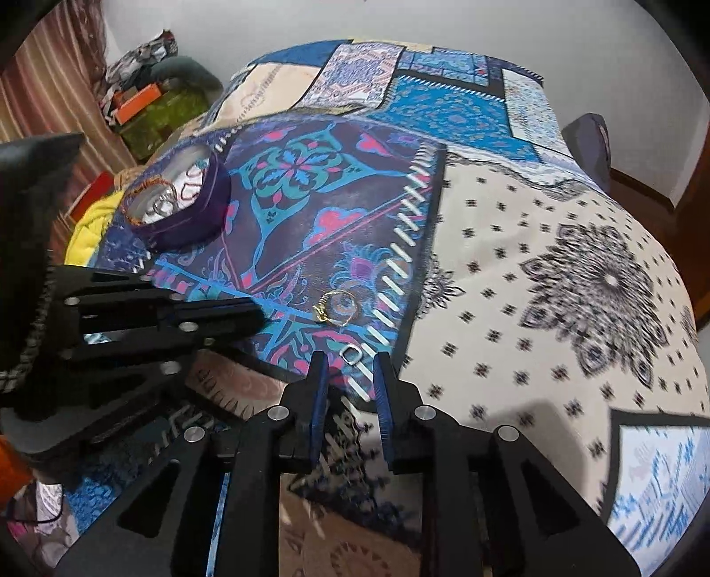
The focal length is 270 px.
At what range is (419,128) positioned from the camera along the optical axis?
1.039 ft

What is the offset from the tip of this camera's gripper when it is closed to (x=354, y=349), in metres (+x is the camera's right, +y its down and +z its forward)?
(0.003, -0.008, 0.009)

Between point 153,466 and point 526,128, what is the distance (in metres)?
0.575

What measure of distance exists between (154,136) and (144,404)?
1.726m

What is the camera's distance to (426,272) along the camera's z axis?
0.149m

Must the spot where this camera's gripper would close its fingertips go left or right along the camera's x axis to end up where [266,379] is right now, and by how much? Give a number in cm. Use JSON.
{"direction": "left", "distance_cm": 4.2}

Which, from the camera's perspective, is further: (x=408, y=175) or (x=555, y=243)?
(x=408, y=175)

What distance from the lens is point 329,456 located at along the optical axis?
0.108 metres

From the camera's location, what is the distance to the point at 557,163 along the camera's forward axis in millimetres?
273

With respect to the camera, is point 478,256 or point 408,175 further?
point 408,175

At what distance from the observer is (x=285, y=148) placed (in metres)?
0.202

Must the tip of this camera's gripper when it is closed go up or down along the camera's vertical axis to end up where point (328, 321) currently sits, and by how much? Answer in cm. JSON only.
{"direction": "up", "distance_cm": 2.1}

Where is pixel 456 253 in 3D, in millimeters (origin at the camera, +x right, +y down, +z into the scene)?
(63, -22, 146)

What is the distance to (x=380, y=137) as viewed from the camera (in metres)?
0.204

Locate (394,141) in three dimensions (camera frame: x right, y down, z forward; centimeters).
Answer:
(4.0, -12.5, 20.0)

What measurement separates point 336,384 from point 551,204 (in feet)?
0.603

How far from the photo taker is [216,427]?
119 mm

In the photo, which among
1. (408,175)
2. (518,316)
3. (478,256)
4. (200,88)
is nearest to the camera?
(518,316)

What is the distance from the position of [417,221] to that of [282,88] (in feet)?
1.724

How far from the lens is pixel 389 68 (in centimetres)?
42.3

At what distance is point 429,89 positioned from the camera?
39.6cm

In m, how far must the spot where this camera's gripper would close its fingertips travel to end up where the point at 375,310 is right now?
0.035

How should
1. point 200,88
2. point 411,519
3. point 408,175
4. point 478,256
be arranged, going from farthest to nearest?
1. point 200,88
2. point 408,175
3. point 478,256
4. point 411,519

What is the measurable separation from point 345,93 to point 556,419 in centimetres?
56.2

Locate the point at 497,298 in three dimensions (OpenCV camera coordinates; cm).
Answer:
(7.7, 0.2, 12.5)

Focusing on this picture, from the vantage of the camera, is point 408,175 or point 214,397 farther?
point 408,175

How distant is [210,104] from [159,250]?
178.5cm
